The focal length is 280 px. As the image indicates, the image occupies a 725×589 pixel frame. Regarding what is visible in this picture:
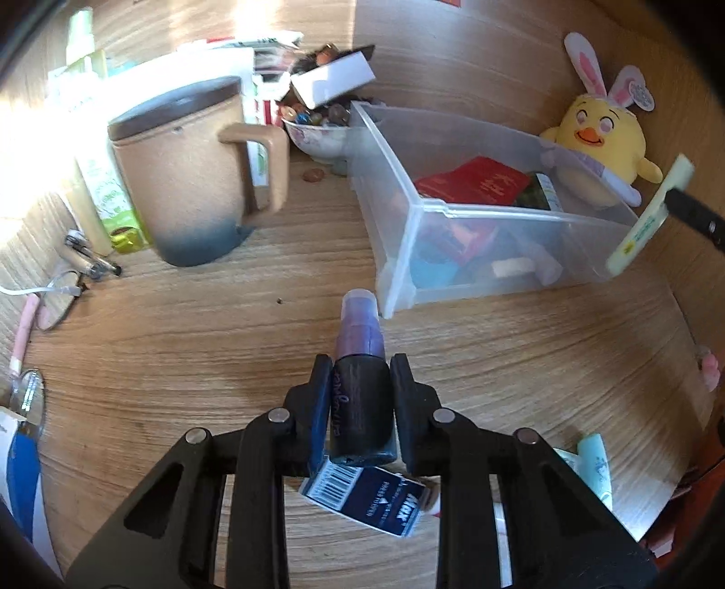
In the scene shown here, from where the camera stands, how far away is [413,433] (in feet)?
0.248

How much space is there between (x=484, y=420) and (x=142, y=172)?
0.227 m

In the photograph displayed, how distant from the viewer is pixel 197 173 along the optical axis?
0.397ft

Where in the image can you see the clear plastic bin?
(476, 245)

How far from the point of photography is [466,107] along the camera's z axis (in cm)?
30.3

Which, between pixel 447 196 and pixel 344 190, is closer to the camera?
pixel 447 196

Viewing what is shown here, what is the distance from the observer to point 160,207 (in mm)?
125

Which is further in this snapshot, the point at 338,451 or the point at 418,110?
the point at 418,110

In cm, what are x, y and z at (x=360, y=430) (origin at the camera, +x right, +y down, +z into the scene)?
(0.0, 4.9, 9.1)

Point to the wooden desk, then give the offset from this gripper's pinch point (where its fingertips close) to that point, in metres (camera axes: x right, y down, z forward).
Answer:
(181, 344), offset (-0.106, -0.004, 0.007)

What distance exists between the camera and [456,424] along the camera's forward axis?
0.074 metres

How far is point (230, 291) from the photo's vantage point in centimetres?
16.4

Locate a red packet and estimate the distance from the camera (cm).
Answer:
(474, 181), 18.2 cm

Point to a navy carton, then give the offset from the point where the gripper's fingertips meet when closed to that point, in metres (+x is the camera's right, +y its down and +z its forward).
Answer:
(368, 503), offset (0.003, 0.054, -0.038)

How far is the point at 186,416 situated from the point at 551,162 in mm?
420

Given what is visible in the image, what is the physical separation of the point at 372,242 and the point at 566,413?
0.569 feet

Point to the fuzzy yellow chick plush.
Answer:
(597, 136)

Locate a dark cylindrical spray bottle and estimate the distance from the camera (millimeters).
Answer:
(362,393), 101 millimeters

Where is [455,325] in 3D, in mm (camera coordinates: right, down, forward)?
(57, 20, 162)

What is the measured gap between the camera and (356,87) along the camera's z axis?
21.5cm

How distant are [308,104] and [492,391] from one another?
271 mm

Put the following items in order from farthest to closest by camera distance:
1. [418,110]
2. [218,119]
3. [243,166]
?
[418,110] → [243,166] → [218,119]

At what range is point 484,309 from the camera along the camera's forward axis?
6.73 inches
